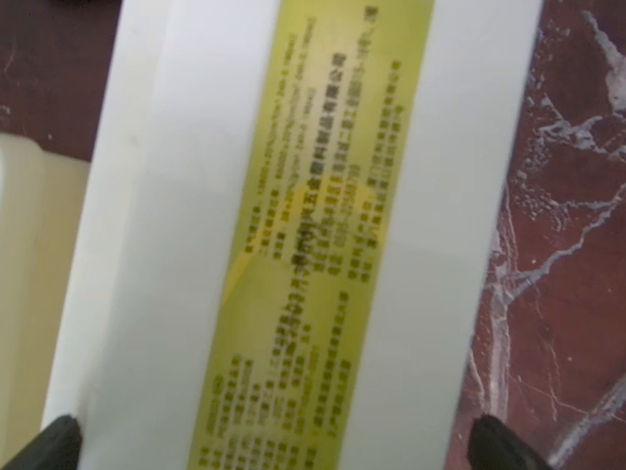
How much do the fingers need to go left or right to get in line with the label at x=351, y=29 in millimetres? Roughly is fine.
15 mm right
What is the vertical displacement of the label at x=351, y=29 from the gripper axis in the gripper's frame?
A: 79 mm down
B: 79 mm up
B
